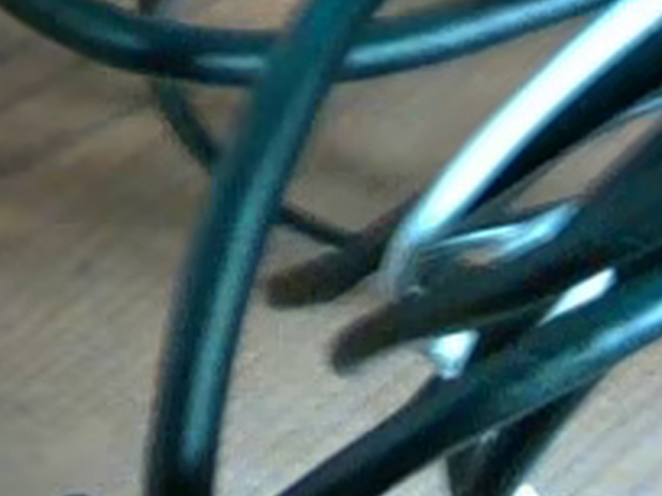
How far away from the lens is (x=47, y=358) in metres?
0.26

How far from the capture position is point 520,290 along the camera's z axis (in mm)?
93

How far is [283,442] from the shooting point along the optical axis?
10.55 inches

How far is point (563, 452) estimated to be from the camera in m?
0.28

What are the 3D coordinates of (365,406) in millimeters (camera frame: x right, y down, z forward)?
(8, 40, 272)

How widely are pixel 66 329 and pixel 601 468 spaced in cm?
14.0

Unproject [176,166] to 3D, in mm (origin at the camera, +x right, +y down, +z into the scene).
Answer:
(-41, -22, 276)

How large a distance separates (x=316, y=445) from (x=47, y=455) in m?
0.07

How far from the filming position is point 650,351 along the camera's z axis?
28.4 cm

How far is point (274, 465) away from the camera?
0.27m

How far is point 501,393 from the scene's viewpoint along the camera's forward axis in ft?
0.30

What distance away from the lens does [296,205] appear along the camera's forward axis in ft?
0.92

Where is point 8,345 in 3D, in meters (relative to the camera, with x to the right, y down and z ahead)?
(-0.082, 0.025, 0.262)

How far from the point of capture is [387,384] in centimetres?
27.4
